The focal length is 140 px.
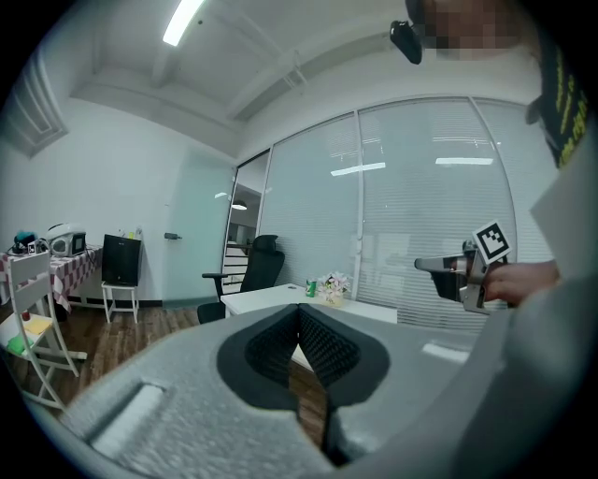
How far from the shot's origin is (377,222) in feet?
2.906

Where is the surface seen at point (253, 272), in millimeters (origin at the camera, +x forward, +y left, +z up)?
(1310, 434, -347)

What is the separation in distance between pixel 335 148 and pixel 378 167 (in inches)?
17.95

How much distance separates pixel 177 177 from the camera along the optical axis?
5.075ft

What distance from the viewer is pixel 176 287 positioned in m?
1.573

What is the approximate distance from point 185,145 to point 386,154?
257.3 centimetres

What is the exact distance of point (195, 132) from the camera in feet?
5.488

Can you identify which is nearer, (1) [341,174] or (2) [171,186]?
(1) [341,174]

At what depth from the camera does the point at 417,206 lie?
0.738 metres

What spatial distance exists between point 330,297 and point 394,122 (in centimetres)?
143.2

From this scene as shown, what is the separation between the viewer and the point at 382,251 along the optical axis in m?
0.841

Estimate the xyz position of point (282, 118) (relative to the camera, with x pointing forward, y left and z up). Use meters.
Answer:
(1.695, 0.230, 1.735)

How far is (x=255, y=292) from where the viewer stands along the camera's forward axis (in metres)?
0.846

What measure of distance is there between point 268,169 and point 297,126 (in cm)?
65.5

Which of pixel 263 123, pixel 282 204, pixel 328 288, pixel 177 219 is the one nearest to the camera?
pixel 328 288

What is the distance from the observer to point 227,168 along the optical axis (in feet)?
7.078

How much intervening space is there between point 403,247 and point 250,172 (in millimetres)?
2293

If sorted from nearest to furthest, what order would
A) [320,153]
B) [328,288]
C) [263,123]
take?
[328,288], [320,153], [263,123]

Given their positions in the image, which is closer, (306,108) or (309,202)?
(309,202)

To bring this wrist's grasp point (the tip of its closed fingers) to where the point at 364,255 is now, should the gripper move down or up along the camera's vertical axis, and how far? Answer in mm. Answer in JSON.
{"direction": "down", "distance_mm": 76}

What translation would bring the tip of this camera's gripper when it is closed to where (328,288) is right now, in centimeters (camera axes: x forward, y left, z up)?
(60.0, -15.1, -22.0)

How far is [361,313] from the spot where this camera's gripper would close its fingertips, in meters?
0.717

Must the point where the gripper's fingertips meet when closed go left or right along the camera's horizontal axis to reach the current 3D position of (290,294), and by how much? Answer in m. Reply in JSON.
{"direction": "left", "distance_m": 0.063}

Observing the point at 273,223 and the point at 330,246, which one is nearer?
the point at 330,246

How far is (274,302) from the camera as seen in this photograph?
28.67 inches

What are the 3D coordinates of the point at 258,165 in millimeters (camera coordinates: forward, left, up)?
(2021, 626, 1125)

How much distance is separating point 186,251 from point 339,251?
80.13 inches
